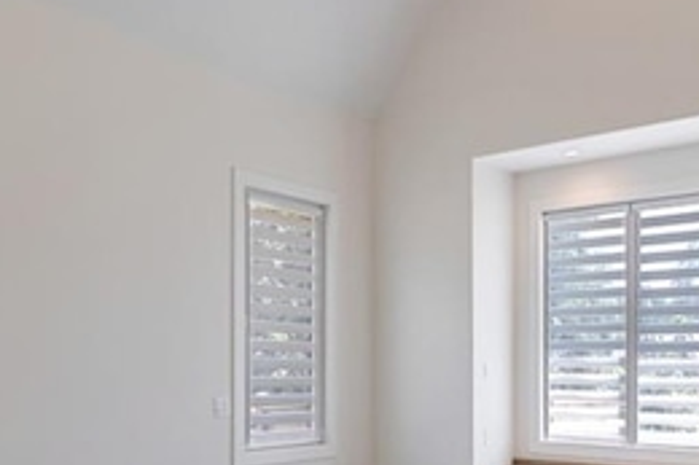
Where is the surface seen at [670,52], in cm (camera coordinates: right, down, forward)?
(176, -96, 527)

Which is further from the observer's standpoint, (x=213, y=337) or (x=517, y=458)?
(x=517, y=458)

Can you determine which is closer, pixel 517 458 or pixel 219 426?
pixel 219 426

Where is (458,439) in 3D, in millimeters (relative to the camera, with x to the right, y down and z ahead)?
(726, 1388, 5926)

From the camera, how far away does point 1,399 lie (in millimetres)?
4129

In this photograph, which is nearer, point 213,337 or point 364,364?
point 213,337

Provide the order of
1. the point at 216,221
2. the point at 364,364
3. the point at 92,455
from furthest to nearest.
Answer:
the point at 364,364 > the point at 216,221 > the point at 92,455

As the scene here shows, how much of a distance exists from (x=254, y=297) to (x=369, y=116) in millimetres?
1711

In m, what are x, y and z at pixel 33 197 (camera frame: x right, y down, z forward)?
(-1.54, -0.16, 4.40)

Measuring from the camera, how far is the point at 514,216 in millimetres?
6544

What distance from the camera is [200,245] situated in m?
5.25

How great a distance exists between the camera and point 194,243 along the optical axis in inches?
205

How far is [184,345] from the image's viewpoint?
16.7 feet

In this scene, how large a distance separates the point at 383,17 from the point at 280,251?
1.62m

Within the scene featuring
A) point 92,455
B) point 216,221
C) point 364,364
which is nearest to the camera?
point 92,455

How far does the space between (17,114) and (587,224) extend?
148 inches

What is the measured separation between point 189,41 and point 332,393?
2.41 m

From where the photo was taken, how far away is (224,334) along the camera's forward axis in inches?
210

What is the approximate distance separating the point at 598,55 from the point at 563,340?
1904 mm

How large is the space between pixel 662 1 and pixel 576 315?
206 cm

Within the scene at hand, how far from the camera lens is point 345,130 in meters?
6.43

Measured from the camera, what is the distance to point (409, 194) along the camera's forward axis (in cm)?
642

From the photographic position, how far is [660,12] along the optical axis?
17.4ft
